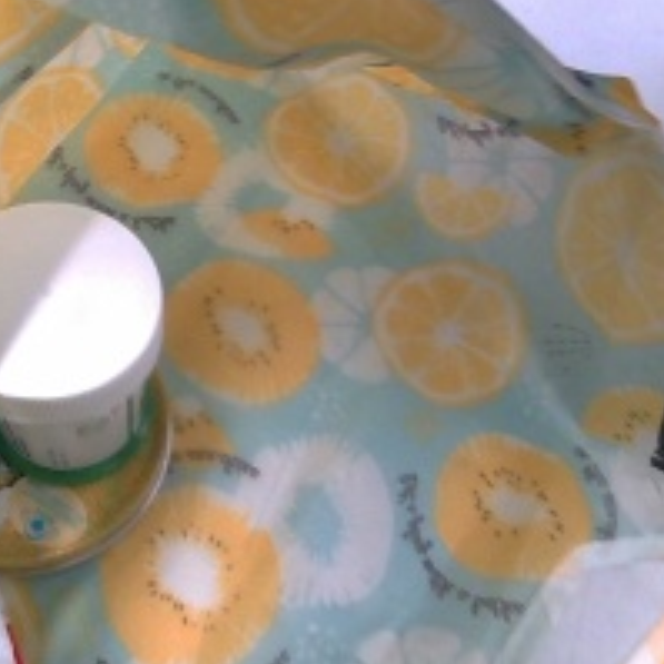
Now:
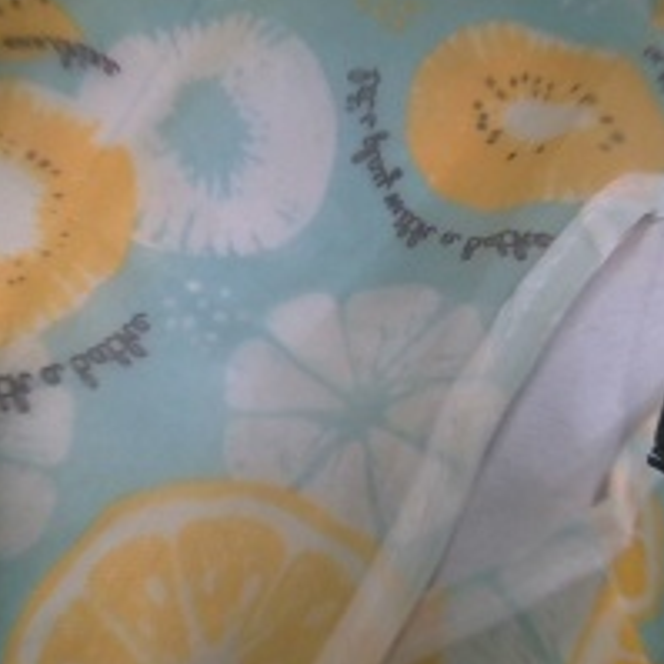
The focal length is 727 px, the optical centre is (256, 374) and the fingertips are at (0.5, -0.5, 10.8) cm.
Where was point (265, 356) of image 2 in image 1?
out of view
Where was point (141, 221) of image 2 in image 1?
[283, 589]
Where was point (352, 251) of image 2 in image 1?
[404, 600]
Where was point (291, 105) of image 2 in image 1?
[366, 502]
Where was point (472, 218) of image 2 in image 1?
[476, 579]
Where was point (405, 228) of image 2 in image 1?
[436, 584]
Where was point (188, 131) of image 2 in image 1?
[307, 524]
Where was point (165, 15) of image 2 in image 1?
[284, 431]
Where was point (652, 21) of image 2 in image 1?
[578, 431]
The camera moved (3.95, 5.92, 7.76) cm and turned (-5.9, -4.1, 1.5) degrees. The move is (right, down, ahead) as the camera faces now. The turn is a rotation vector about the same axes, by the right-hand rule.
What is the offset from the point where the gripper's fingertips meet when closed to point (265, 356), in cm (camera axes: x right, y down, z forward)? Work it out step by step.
Match in image 1: out of view, so can't triangulate
Depth by eye ~ 10.9 cm
Right of the camera = (x - centre x) * depth / focal length = (265 - 256) * 10.9 / 727 = 0.1 cm
Down from the camera = (y - centre y) * depth / focal length = (356 - 374) * 10.9 / 727 = -0.3 cm
From the fingertips = (right, down, depth) - fingertips = (0.1, -0.3, 10.9) - (0.5, -0.5, 10.8) = (-0.4, 0.2, 0.1) cm
Between the fingers? yes
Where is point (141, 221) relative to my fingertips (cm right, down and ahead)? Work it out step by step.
Match in image 1: (283, 589)
Lens distortion: small
With the camera's turn undone = (283, 589) rotated by (5.9, 4.1, -1.5) degrees = (339, 509)
Shift in y = 509 - 221 = 288 px
Pixels from centre = 509 - 374 = 135 px
Depth = (focal length * move down - pixels from centre * move ahead) / shift = (727 * 5.92 - 135 * 7.76) / 288 = (4303.84 - 1047.6) / 288 = 3256.24 / 288 = 11.3 cm
Right of the camera = (x - centre x) * depth / focal length = (141 - 256) * 11.3 / 727 = -1.8 cm
Down from the camera = (y - centre y) * depth / focal length = (221 - 374) * 11.3 / 727 = -2.4 cm
From the fingertips = (right, down, depth) - fingertips = (-1.8, -2.4, 11.3) - (0.5, -0.5, 10.8) = (-2.3, -1.9, 0.5) cm
Between the fingers? maybe
